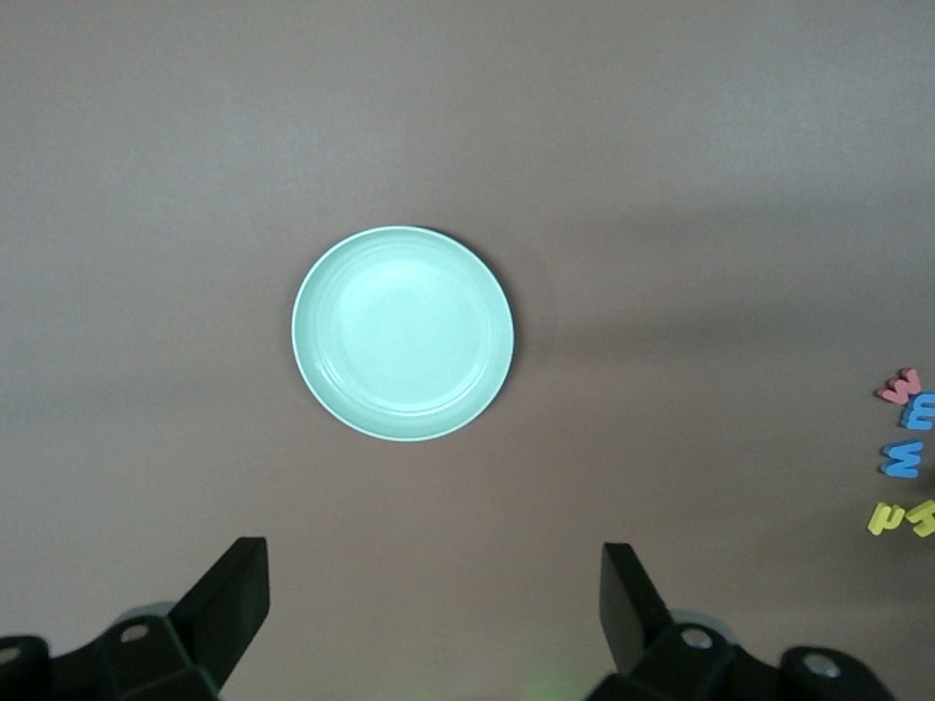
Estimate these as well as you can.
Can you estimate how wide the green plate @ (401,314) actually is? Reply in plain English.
I'd put it at 19.9 centimeters.
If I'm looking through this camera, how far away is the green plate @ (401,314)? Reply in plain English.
I'd estimate 52.4 centimeters.
